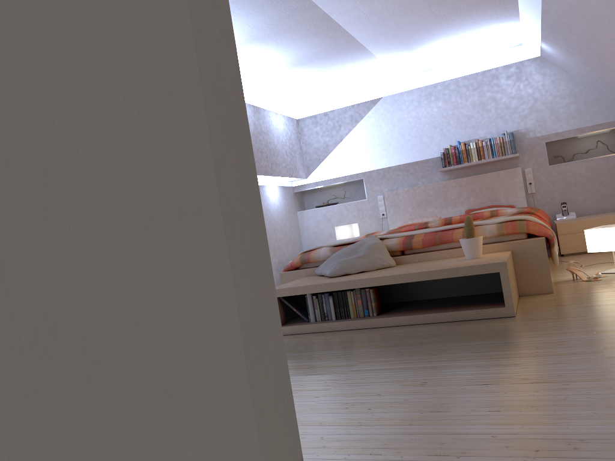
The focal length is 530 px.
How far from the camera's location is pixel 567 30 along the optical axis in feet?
15.2

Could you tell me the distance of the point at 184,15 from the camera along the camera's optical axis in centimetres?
131

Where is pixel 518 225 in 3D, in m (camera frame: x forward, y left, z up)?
(3.57, -1.41, 0.03)

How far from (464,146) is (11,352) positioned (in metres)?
5.57

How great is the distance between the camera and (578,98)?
5.96 metres

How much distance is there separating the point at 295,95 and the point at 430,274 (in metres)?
4.25

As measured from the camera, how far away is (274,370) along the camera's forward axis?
4.66 ft

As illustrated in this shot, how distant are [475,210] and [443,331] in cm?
370

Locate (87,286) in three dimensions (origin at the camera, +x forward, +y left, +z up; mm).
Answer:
(1489, 615, -157)

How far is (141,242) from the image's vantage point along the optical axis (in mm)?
1405

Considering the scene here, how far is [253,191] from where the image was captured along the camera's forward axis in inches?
57.8

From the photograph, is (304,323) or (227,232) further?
(304,323)

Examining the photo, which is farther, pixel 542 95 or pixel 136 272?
pixel 542 95

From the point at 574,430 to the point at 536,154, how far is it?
5314 millimetres

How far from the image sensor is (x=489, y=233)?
361 centimetres

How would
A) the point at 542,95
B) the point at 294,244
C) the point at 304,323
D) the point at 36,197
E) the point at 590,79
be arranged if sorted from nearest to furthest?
1. the point at 36,197
2. the point at 304,323
3. the point at 590,79
4. the point at 542,95
5. the point at 294,244

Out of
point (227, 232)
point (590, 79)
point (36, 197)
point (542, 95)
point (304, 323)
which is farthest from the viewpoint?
point (542, 95)

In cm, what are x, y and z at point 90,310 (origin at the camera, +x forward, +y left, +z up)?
(149, 61, -22)

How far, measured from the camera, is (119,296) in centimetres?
144

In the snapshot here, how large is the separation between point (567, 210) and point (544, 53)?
175 centimetres

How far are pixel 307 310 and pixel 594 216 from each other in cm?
362

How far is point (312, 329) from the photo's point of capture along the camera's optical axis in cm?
337
